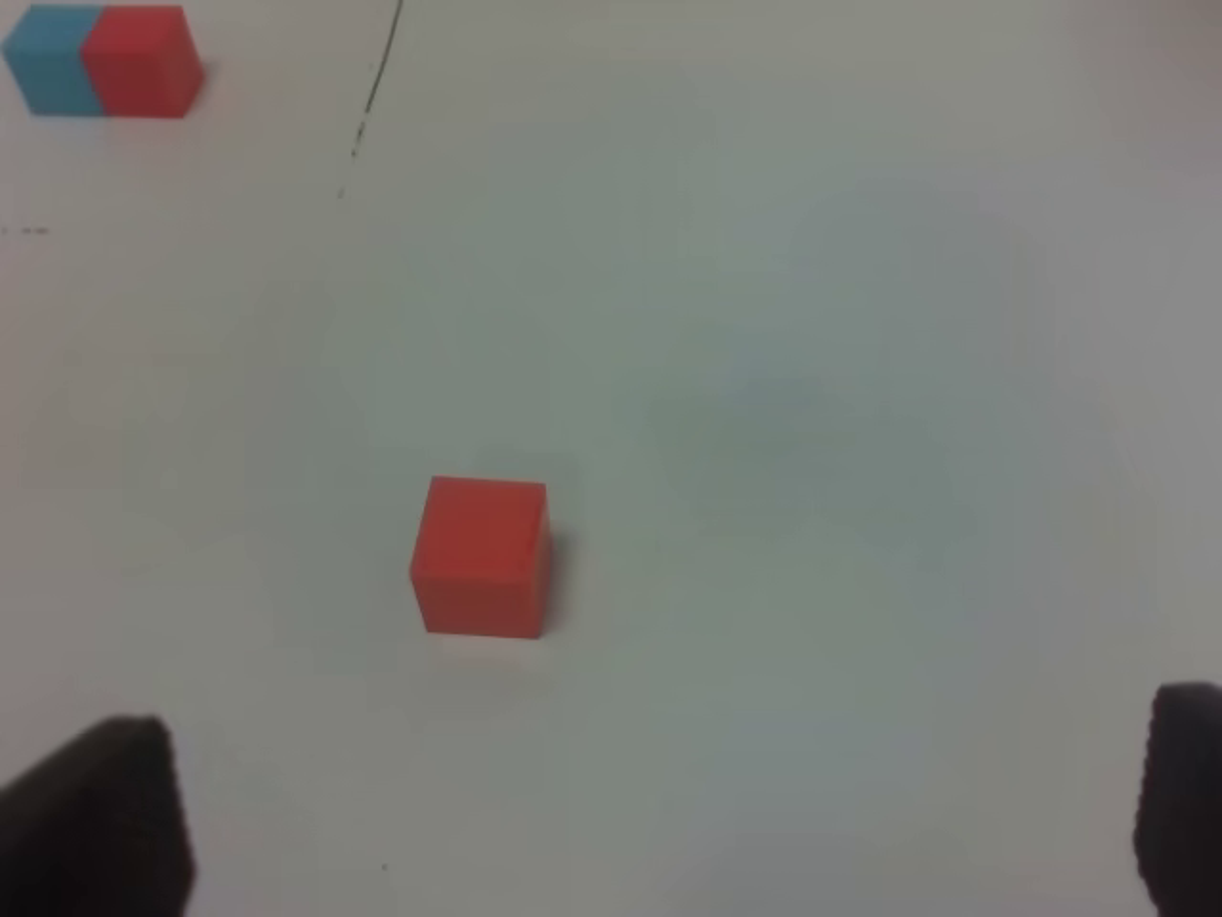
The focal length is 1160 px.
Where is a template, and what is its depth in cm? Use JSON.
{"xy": [105, 58], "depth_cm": 48.1}
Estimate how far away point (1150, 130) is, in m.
0.50
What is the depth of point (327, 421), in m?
0.39
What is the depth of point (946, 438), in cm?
39.2
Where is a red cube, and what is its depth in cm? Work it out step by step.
Location: (482, 554)
Edge pixels: (476, 636), (485, 479)
Apparent span = √((485 − 476)² + (636 − 479)²) = 157 px
Physical span ≈ 4.6 cm
Distance = focal length × physical span / apparent span = 1160 × 4.6 / 157 = 34.0 cm
